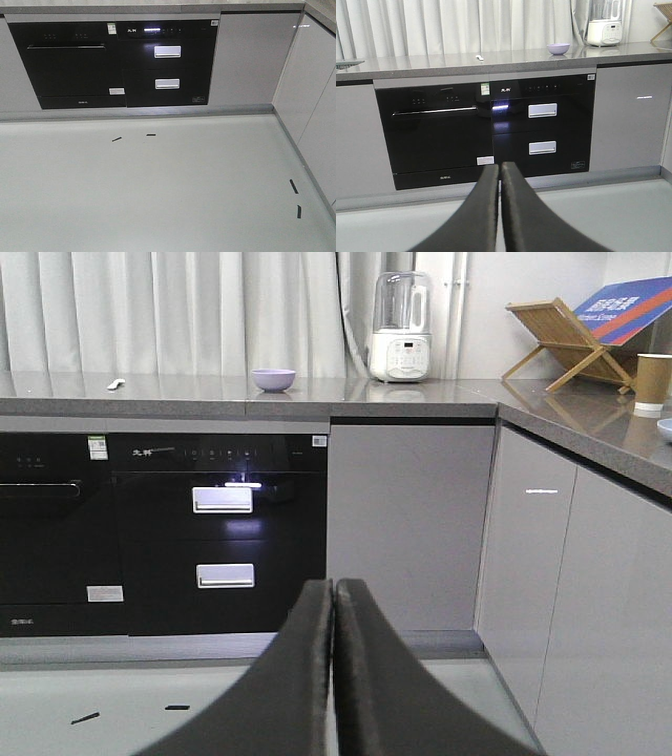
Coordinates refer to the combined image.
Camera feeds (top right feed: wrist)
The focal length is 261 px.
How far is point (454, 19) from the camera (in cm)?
181.3
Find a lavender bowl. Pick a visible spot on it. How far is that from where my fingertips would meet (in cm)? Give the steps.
Where the fingertips would meet: pixel (498, 180), depth ≈ 12.0 cm
Lavender bowl: pixel (557, 48), depth ≈ 156.8 cm
Forward = object depth − fingertip depth = 156.8 − 12.0 = 144.8 cm
Right of the fingertips ≈ 35.8 cm
Down from the fingertips ≈ -42.9 cm
Straight-line distance = √(forward² + right² + down²) = √(144.8² + 35.8² + (-42.9)²) = 155.2 cm
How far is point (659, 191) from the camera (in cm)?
155.8
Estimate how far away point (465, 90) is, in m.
1.361
